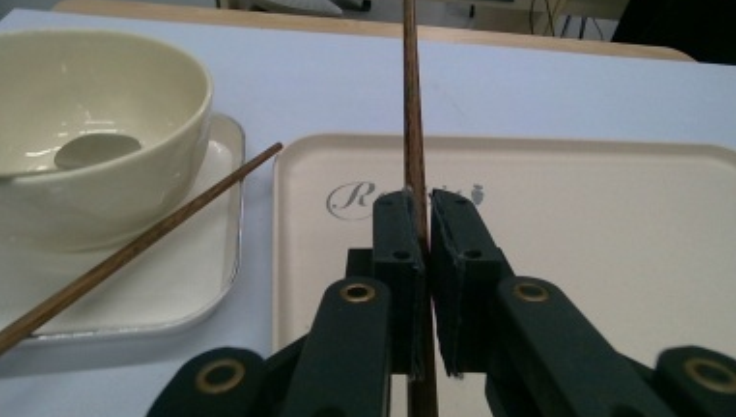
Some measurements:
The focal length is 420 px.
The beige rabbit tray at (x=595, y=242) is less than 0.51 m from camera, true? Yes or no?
Yes.
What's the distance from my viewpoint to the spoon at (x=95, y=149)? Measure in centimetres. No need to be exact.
~22 cm.
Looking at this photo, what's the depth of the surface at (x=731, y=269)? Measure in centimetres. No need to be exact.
~25 cm.
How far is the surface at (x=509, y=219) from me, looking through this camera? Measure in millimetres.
~253 mm.
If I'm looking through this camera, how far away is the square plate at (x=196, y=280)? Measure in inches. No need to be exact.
~8 in.
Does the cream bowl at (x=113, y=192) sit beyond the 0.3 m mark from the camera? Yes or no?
No.
